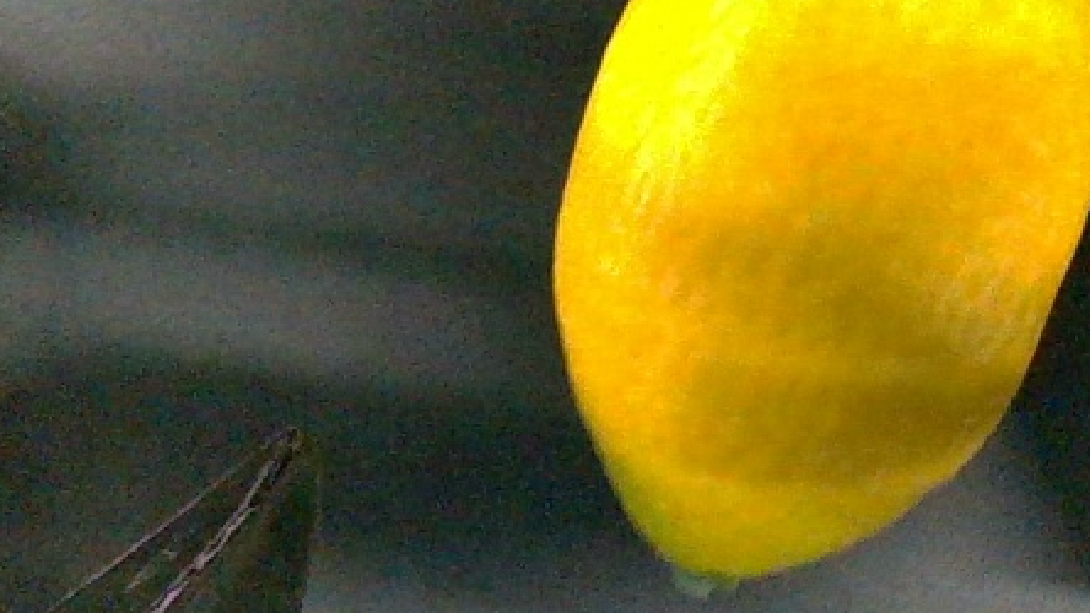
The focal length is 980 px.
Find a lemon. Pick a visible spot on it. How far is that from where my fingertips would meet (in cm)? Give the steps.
Where the fingertips would meet: at (708, 468), depth ≈ 10.0 cm
Lemon: at (835, 199), depth ≈ 8.7 cm
Forward = object depth − fingertip depth = 8.7 − 10.0 = -1.3 cm
Right of the fingertips ≈ 1.0 cm
Down from the fingertips ≈ -2.7 cm
Straight-line distance = √(forward² + right² + down²) = √((-1.3)² + 1.0² + (-2.7)²) = 3.2 cm
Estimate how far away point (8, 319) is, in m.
0.163
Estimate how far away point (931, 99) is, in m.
0.087
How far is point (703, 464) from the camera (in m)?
0.094
